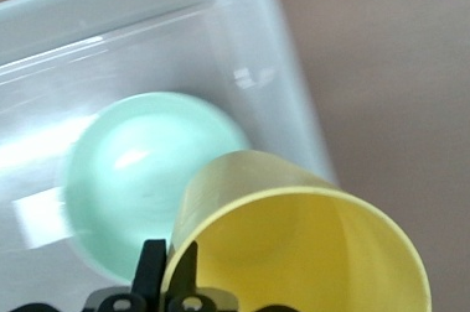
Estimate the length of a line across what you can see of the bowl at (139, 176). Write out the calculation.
Physical size ≈ 12.5 cm
Opposite edges: (76, 243), (200, 99)
Size in pixels = sqrt((200 - 76)^2 + (243 - 99)^2) = 190 px
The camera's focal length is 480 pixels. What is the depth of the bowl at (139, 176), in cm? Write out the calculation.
Depth = focal length * physical size / size in pixels = 480 * 12.5 / 190 = 31.6 cm
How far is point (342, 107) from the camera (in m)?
0.350
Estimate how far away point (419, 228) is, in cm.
35.3
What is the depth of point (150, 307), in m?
0.126
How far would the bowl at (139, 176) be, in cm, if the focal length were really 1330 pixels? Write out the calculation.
Depth = focal length * physical size / size in pixels = 1330 * 12.5 / 190 = 87.5 cm
